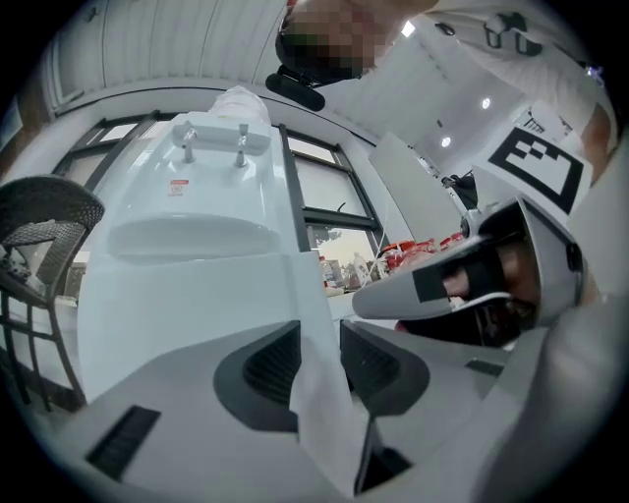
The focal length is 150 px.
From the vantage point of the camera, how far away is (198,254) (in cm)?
13.3

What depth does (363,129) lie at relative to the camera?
6.844 feet

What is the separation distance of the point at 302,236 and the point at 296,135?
1.749 m

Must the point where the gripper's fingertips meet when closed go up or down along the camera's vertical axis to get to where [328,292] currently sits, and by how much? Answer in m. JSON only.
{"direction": "down", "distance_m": 0.131}

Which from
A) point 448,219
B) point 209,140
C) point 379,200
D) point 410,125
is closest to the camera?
point 209,140

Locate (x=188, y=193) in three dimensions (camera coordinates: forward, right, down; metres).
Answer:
(0.191, -0.215, -0.095)

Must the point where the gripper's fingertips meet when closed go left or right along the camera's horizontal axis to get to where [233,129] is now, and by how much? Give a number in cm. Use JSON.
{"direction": "left", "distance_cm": 20.3}

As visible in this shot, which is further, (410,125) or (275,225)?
(410,125)

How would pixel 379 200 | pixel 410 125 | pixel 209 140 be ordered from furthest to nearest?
1. pixel 410 125
2. pixel 379 200
3. pixel 209 140

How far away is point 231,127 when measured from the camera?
0.849 feet

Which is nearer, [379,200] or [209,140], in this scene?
[209,140]

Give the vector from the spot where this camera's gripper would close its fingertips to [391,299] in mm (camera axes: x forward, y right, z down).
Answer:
(-24, 39, -22)

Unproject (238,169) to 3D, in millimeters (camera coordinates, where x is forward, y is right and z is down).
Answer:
(262, -163, -167)

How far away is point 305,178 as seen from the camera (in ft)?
4.428

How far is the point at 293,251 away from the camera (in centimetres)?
20.9

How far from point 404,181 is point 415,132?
2253 millimetres

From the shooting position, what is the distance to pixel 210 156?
0.798ft

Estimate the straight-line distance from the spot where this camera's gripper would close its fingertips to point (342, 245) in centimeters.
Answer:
118.1

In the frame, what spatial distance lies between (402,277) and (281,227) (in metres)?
0.179

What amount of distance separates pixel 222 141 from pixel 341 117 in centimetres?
252.1

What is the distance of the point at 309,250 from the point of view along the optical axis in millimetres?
920

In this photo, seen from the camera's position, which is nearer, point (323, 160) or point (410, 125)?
point (323, 160)

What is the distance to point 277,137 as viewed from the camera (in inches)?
13.15

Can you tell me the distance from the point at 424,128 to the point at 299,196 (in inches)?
126.84

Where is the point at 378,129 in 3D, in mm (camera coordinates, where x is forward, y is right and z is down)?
(2115, 1106, -2187)

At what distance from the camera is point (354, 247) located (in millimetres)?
1336

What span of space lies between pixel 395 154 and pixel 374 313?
1.735 meters
